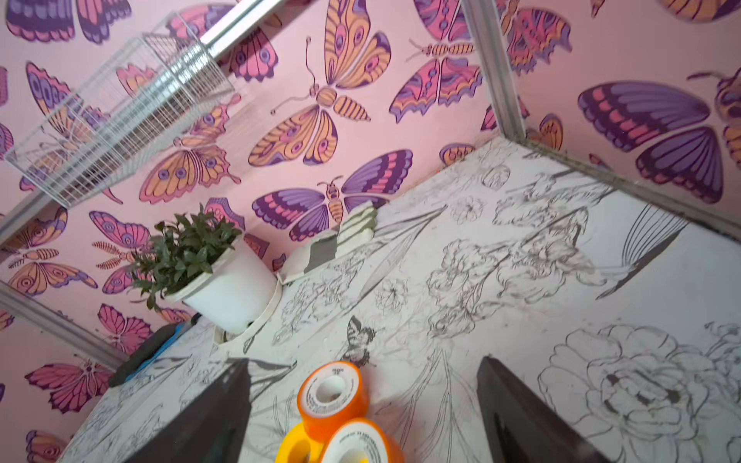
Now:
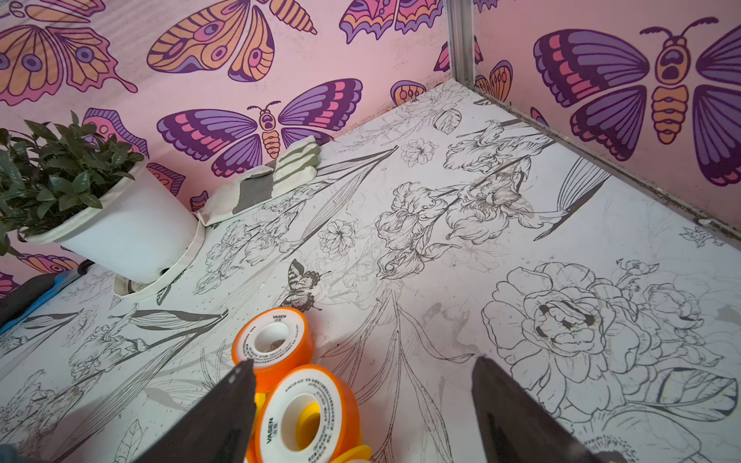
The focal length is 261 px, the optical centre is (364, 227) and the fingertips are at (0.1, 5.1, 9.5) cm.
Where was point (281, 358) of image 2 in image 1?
[338, 410]
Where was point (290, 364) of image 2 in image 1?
[345, 416]
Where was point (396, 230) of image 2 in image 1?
[446, 287]
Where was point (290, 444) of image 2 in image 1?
out of view
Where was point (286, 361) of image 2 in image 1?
[341, 413]
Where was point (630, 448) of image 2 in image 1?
out of view
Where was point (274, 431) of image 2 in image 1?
out of view
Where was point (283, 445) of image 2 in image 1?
out of view
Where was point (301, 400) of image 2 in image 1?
[354, 454]
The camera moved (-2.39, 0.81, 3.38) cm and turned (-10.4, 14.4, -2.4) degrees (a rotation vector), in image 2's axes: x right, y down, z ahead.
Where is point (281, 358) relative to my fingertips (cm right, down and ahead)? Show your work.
Match in image 1: (338, 410)
Lens distortion: small
With the camera's turn undone = (338, 410) rotated by (10.4, -14.4, 2.4) degrees = (268, 352)
Disparity in x = 268 - 281 = -13 px
Pixels from centre = 268 - 364 = -96 px
Depth = (focal length * move right - pixels from centre * move ahead) / disparity = (261 * (-2.39) - (-96) * 3.38) / (-13) = (-623.79 - (-324.48)) / (-13) = -299.31 / (-13) = 23.0 cm
Right of the camera: about -7.3 cm
Down from the camera: about 10.9 cm
From the fingertips = (right, down, depth) - fingertips = (-7.3, 10.9, 23.0) - (0.1, 5.1, 9.5) = (-7.4, 5.8, 13.5) cm
Is that point where the fingertips would close? no
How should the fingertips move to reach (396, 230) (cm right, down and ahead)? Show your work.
Match in image 1: (446, 287)
Lens distortion: small
With the camera's turn undone = (446, 287) rotated by (10.4, -14.4, 2.4) degrees = (375, 239)
Disparity in x = 375 - 396 = -21 px
Pixels from centre = 375 - 364 = 11 px
Depth = (focal length * move right - pixels from centre * move ahead) / disparity = (261 * (-2.39) - 11 * 3.38) / (-21) = (-623.79 - 37.18) / (-21) = -660.97 / (-21) = 31.5 cm
Right of the camera = (x - centre x) * depth / focal length = (396 - 364) * 31.5 / 261 = 3.9 cm
Down from the camera = (y - centre y) * depth / focal length = (230 - 227) * 31.5 / 261 = 0.4 cm
From the fingertips = (right, down, depth) - fingertips = (3.9, 0.4, 31.5) - (0.1, 5.1, 9.5) = (3.8, -4.7, 22.0) cm
Is that point where the fingertips would close? no
